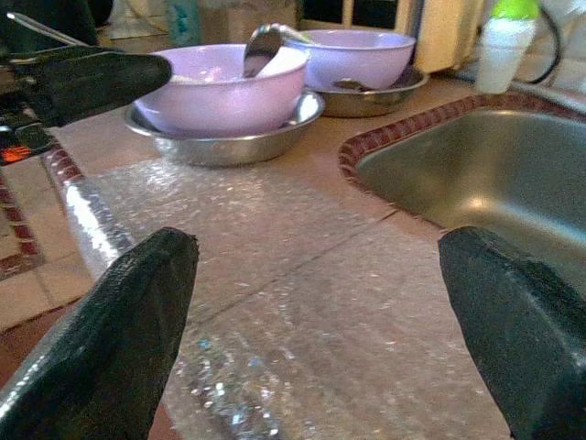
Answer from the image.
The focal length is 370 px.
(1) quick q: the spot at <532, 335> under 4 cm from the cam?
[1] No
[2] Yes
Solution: [1] No
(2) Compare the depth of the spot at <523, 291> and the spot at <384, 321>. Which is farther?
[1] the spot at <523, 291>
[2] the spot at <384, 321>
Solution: [2] the spot at <384, 321>
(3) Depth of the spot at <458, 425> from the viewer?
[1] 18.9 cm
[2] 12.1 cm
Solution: [2] 12.1 cm
